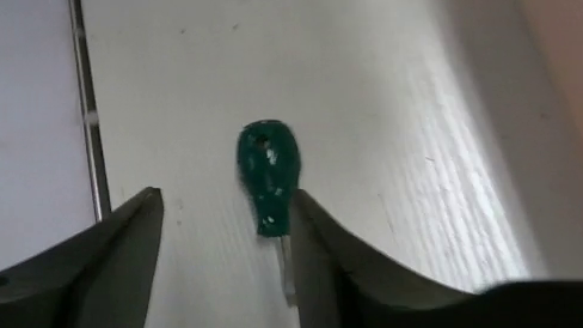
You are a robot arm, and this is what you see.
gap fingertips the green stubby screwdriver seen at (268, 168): 9.0 centimeters
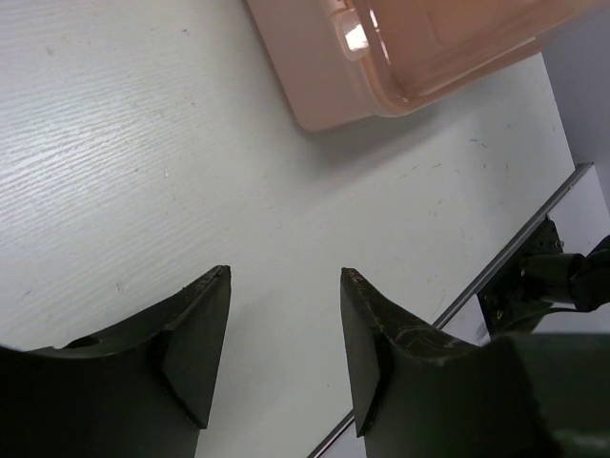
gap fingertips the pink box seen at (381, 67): 14.1 centimeters
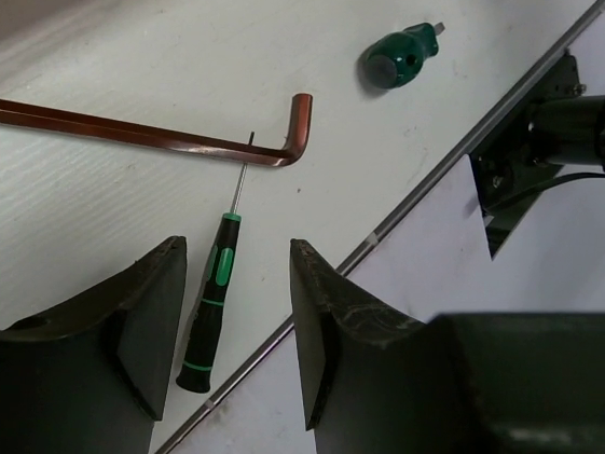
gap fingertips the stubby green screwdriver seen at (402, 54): 18.7 centimeters
